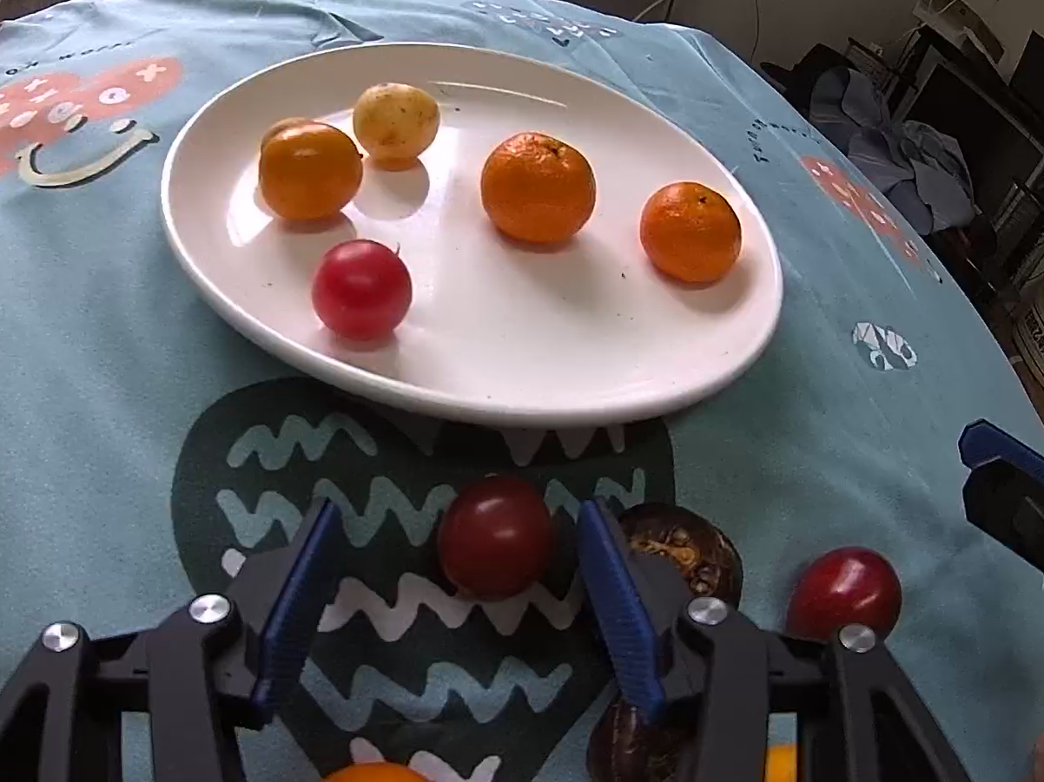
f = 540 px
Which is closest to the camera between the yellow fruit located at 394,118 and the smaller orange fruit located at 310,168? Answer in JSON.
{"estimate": "smaller orange fruit"}

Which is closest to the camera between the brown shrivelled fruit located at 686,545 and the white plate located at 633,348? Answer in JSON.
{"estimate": "brown shrivelled fruit"}

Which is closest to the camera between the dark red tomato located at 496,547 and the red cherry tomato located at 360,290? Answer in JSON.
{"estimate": "dark red tomato"}

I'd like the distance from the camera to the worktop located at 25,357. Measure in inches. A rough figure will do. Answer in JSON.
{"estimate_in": 5}

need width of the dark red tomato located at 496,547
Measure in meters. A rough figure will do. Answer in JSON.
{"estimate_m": 0.03}

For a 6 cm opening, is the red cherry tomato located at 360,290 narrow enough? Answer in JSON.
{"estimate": true}

